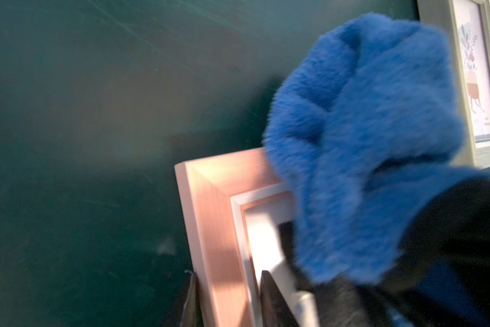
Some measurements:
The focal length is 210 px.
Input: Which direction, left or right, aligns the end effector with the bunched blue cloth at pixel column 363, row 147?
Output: Right.
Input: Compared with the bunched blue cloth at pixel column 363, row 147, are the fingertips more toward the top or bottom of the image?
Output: Bottom.
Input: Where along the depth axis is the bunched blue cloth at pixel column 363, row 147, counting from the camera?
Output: Approximately 2.6 inches.
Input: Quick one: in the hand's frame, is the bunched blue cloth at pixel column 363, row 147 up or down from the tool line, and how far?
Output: 2.3 inches up.
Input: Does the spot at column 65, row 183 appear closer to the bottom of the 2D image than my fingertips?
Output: No.
